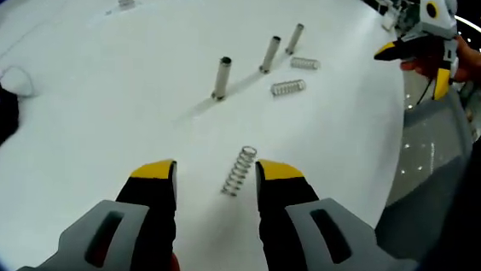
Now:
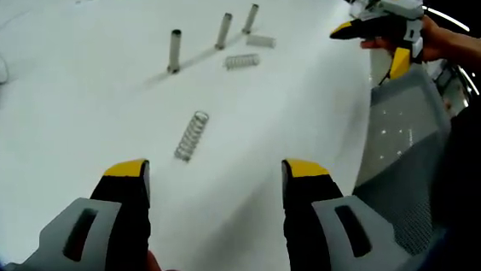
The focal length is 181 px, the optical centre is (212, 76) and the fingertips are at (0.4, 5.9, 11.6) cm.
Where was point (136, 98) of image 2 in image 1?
[180, 128]
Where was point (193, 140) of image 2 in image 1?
[240, 175]
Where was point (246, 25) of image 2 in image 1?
[289, 45]
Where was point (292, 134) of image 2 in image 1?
[333, 162]
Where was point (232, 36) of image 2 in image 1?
[277, 58]
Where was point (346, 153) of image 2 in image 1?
[380, 176]
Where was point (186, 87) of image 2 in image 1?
[232, 117]
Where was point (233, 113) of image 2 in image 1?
[279, 146]
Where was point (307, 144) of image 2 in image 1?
[345, 172]
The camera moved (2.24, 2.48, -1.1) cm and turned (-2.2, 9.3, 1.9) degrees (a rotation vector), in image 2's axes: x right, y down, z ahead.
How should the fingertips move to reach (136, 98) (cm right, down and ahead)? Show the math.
In image 1: (180, 128)
Lens distortion: small
Corrected for the turn = (180, 128) rotated by (2.2, -9.3, -1.9) degrees = (151, 124)
Parallax in y = 124 − 98 = 26 px
Pixels from centre = 124 − 76 = 48 px
Depth = (focal length × move down − pixels from centre × move ahead) / parallax = (181 × 2.48 − 48 × (-1.1)) / 26 = (448.88 − (-52.8)) / 26 = 501.68 / 26 = 19.3 cm
Right of the camera ≈ -8.7 cm
Down from the camera ≈ 2.5 cm
From the fingertips = (right, down, depth) − fingertips = (-8.7, 2.5, 19.3) − (0.4, 5.9, 11.6) = (-9.1, -3.4, 7.7) cm
Between the fingers? no
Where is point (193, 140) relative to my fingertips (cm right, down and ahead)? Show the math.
In image 1: (240, 175)
Lens distortion: too large to triangulate
Depth ≈ 16.7 cm
Right of the camera ≈ -1.8 cm
Down from the camera ≈ 6.1 cm
From the fingertips = (right, down, depth) − fingertips = (-1.8, 6.1, 16.7) − (0.4, 5.9, 11.6) = (-2.2, 0.2, 5.1) cm
Between the fingers? no
